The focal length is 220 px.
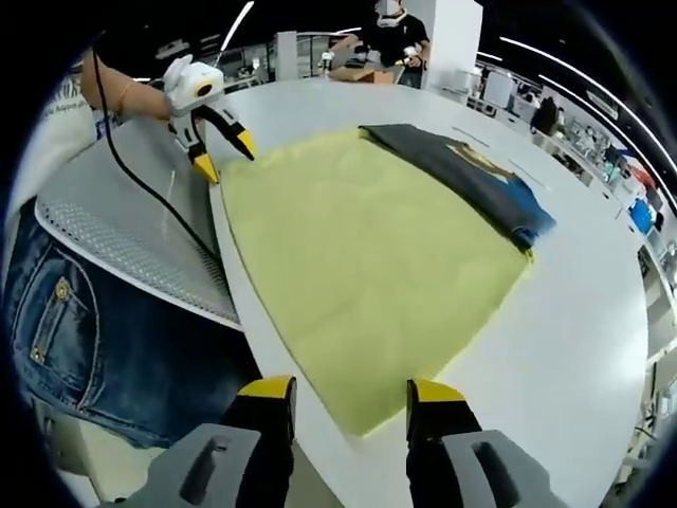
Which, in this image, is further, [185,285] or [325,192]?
[325,192]

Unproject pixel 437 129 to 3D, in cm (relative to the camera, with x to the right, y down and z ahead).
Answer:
(20.6, -33.5, 40.8)

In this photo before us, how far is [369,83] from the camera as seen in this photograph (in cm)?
92.8

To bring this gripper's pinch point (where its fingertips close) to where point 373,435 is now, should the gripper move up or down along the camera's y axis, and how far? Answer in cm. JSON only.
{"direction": "down", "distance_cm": 3.6}

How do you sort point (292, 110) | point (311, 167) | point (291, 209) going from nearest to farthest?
point (291, 209), point (311, 167), point (292, 110)

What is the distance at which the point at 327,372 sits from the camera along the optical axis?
0.406ft

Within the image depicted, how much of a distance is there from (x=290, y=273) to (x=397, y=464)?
149 mm

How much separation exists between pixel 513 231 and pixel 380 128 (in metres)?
0.290

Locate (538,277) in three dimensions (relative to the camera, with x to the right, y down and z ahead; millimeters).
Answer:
(201, 3, 173)

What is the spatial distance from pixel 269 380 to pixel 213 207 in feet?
0.681

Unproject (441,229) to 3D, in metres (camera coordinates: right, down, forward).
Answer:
(0.090, -0.043, 0.198)

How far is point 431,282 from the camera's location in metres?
0.163

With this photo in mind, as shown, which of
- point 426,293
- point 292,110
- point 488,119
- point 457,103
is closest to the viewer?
point 426,293

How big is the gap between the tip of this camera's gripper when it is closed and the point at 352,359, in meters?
0.009

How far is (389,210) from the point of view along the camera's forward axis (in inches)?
8.28

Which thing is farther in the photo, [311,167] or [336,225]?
[311,167]

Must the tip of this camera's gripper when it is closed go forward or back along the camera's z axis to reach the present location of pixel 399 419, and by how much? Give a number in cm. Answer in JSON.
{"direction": "back", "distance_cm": 2.0}

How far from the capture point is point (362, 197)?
0.723ft

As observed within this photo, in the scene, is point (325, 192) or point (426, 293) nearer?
point (426, 293)

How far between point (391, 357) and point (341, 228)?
0.116m

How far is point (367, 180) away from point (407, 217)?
73 mm

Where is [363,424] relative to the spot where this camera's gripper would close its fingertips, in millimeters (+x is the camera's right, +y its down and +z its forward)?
(-3, 29, -22)

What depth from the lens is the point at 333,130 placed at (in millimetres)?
347

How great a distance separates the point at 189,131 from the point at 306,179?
7.47 inches

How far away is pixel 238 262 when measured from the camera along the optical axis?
6.62 inches

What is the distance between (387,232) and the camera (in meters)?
0.192

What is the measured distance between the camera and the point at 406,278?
16.4 centimetres
